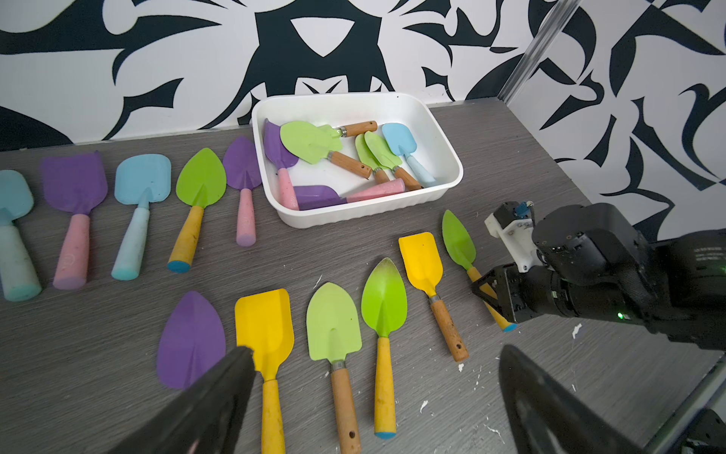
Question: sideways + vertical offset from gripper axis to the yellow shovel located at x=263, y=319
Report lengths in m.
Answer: left: 0.139 metres, down: 0.169 metres

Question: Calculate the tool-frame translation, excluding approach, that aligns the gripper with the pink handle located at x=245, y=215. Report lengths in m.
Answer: left: 0.191 metres, down: 0.083 metres

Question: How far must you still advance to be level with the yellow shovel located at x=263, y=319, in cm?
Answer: 17.6 centimetres

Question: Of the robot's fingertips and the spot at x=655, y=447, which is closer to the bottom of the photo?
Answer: the spot at x=655, y=447

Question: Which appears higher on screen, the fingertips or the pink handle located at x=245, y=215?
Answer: the pink handle located at x=245, y=215

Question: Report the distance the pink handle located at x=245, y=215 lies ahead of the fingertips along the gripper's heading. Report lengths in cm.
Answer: 28.7 centimetres

